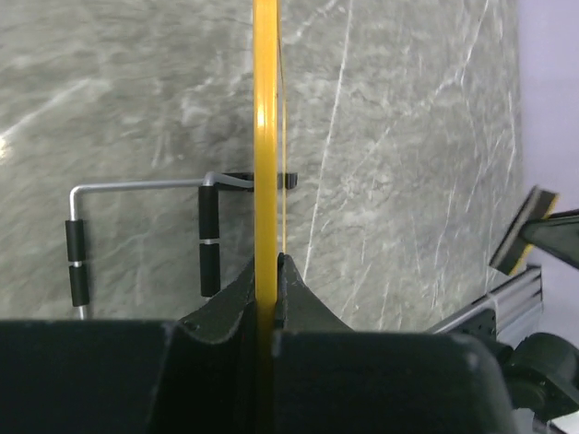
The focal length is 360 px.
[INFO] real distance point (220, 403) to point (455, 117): 522 mm
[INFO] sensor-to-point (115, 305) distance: 257 mm
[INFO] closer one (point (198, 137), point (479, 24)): point (198, 137)
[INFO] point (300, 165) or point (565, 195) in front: point (300, 165)
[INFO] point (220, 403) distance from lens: 58 mm
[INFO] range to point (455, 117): 491 mm
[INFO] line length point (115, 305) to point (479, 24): 588 mm
